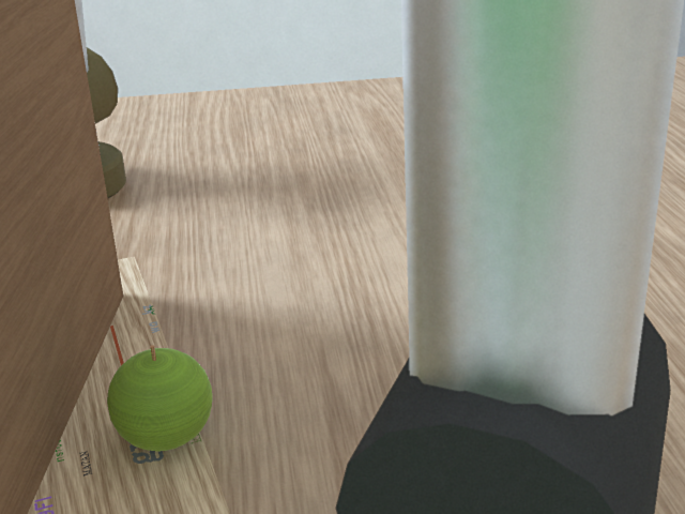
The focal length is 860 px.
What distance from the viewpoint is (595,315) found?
236 mm

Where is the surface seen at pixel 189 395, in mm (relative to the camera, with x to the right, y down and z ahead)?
(-93, 84, 518)

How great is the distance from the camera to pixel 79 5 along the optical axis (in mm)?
808

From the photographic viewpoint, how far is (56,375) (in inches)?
21.56

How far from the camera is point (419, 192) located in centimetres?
23.9

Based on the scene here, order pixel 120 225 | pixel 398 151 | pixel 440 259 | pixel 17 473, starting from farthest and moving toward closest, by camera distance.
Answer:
1. pixel 398 151
2. pixel 120 225
3. pixel 17 473
4. pixel 440 259

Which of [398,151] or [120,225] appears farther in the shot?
[398,151]

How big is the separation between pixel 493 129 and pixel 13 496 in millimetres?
383

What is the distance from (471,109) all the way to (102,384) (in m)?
0.459

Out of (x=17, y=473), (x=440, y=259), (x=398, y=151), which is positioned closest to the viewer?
(x=440, y=259)

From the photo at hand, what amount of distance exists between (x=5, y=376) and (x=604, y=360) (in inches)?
13.56

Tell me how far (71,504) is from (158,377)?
0.090 metres

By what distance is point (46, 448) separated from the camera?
1.736 feet

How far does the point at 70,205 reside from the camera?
0.579 metres

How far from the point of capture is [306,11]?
2.840 m

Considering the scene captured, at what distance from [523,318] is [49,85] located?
408mm

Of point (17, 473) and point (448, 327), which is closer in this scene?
point (448, 327)

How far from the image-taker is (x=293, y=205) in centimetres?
86.0

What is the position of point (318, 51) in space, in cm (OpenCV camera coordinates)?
(-8.1, -69.1, 289.4)

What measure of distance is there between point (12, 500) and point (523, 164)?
1.258ft

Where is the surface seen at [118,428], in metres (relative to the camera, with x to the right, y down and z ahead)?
(-0.137, 0.105, 0.522)

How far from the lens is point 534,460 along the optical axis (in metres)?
0.235
